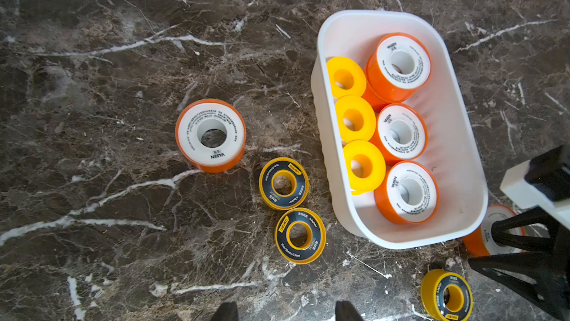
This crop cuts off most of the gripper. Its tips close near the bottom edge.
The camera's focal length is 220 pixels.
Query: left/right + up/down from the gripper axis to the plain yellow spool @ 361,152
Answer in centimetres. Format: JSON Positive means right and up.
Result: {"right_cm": 8.9, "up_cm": 1.1}
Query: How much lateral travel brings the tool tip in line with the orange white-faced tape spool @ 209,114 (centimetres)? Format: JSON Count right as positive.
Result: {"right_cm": -8.1}
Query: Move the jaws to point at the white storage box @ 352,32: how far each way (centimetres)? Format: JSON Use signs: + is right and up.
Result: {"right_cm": 8.1, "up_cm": 13.0}
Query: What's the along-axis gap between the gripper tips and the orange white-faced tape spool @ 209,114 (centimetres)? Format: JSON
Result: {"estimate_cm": 17.9}
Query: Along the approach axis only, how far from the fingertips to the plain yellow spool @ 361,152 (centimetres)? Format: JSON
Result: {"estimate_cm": 18.0}
